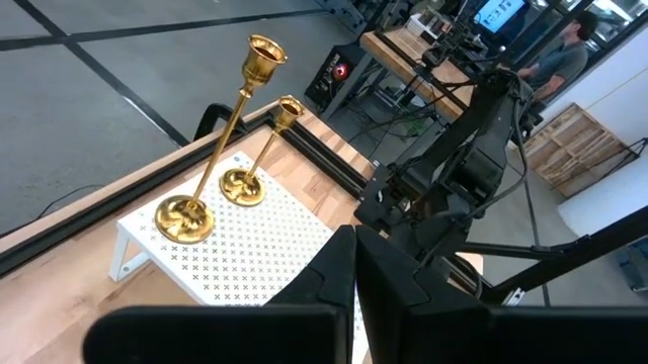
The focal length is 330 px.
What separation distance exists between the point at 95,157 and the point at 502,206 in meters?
3.792

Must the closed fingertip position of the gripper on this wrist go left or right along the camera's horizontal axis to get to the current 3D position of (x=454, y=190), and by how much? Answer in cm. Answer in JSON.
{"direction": "right", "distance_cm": 18.1}

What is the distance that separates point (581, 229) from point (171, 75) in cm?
477.6

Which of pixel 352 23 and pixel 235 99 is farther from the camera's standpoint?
pixel 352 23

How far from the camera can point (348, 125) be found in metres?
2.739

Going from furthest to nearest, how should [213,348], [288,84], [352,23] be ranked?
[352,23], [288,84], [213,348]

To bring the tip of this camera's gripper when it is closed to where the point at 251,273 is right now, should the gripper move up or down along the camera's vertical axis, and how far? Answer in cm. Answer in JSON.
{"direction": "down", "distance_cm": 8.8}

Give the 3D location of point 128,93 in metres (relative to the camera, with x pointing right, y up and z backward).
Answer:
(-1.166, 0.540, -1.913)

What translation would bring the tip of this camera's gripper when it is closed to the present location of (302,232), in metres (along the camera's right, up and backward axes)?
(-0.047, -0.053, -0.393)

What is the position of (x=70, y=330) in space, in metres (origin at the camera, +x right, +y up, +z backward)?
(-0.304, -0.173, -0.385)

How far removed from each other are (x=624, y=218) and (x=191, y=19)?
320.2 centimetres

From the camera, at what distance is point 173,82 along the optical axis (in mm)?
2187

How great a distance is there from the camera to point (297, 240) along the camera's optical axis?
48.5cm

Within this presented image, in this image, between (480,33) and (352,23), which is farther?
(352,23)

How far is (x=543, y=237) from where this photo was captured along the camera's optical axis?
3.675 m

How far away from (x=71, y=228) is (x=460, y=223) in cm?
53.2

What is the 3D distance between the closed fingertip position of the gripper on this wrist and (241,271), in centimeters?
31.4

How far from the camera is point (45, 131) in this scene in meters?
1.489

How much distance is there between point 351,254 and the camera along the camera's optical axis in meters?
0.082

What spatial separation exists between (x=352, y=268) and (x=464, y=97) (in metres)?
2.077

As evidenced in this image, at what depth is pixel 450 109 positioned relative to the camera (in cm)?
182.1

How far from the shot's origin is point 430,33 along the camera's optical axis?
2.270 metres

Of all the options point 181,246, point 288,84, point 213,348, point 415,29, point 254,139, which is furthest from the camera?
point 288,84

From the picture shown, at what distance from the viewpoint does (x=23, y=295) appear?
0.380 m

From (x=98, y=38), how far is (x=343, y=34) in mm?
3538

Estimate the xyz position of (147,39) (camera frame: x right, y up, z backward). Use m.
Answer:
(-1.286, 1.046, -2.336)
